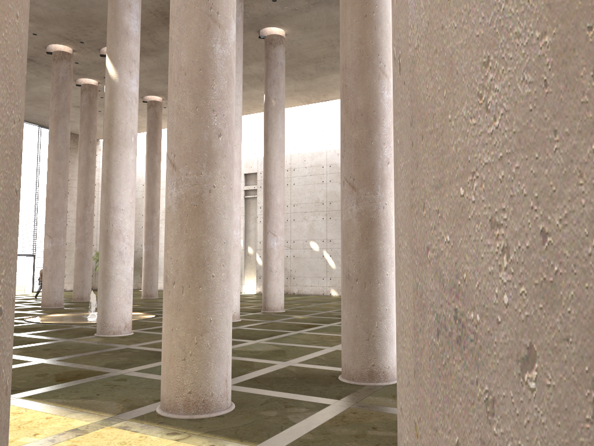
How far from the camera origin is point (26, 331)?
1274cm

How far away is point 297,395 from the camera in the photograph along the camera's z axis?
649 centimetres

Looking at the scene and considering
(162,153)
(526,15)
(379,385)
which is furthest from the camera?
(162,153)

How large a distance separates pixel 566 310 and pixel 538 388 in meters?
0.17

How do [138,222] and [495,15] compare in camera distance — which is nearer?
[495,15]

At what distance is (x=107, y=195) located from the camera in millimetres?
12260

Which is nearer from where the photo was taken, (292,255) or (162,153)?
(292,255)

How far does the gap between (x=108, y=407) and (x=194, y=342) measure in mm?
1378

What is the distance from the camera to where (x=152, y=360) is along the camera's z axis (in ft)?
29.1

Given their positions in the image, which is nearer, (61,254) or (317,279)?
(61,254)

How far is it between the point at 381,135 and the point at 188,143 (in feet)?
9.72

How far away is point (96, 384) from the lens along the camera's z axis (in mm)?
7105

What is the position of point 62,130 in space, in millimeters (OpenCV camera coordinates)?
(-9381, -3708, 20618)

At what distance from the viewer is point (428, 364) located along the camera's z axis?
3.96 ft

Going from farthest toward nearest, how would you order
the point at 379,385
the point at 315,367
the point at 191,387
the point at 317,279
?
the point at 317,279, the point at 315,367, the point at 379,385, the point at 191,387

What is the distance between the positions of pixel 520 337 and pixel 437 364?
211 millimetres

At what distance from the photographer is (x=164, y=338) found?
5774mm

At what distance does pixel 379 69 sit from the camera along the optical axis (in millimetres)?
7504

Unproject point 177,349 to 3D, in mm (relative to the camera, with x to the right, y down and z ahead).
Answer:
(-1304, 1380, 5626)

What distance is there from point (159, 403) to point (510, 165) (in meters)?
5.88

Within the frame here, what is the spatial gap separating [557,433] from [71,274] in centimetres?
3651

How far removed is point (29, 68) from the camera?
2319 cm

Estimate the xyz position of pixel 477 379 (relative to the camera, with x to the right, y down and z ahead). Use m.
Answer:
(0.38, 0.33, 1.10)
